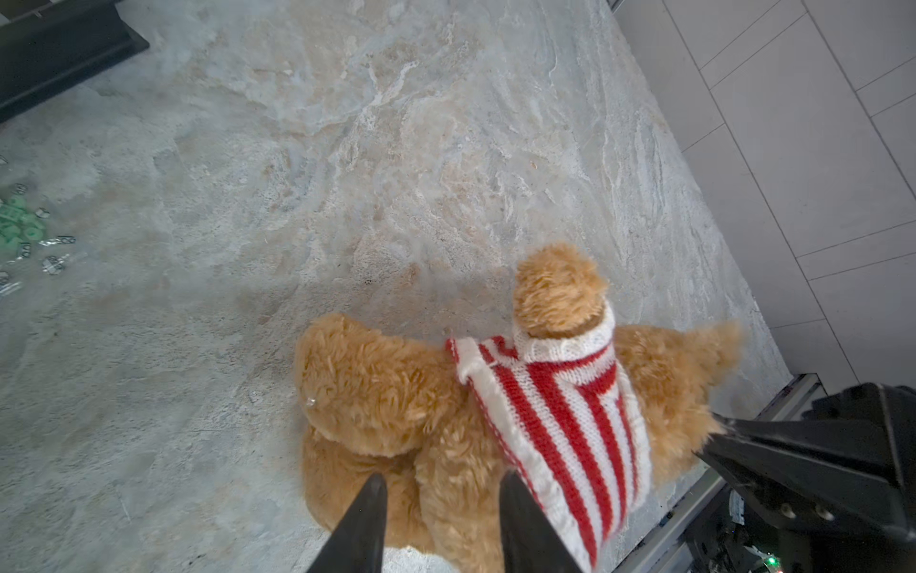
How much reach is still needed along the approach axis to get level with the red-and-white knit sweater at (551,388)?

2.0 inches.

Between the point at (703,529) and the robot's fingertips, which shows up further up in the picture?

The robot's fingertips.

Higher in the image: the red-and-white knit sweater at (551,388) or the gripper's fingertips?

The red-and-white knit sweater at (551,388).

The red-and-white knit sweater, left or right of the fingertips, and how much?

2.0 inches to the right.

